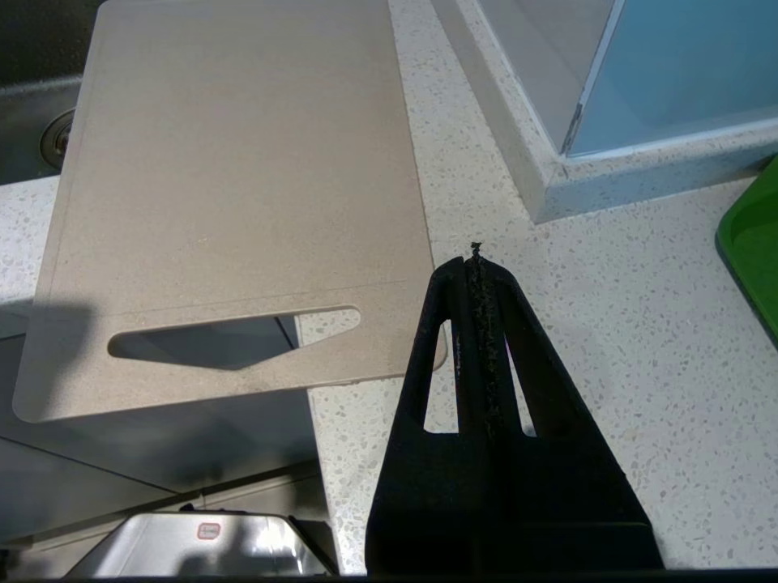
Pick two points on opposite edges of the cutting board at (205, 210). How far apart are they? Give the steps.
True size ≈ 25.2 cm
Edge pixels: (54, 210), (423, 210)
Size in pixels = 423 − 54 = 369 px
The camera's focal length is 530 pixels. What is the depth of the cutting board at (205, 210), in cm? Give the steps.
Distance from the camera = focal length × true size / size in pixels = 530 × 25.2 / 369 = 36.2 cm
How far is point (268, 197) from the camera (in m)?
0.361
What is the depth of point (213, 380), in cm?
30.4
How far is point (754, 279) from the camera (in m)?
0.343
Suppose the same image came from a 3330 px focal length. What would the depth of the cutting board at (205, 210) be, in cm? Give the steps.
Distance from the camera = focal length × true size / size in pixels = 3330 × 25.2 / 369 = 227.4 cm
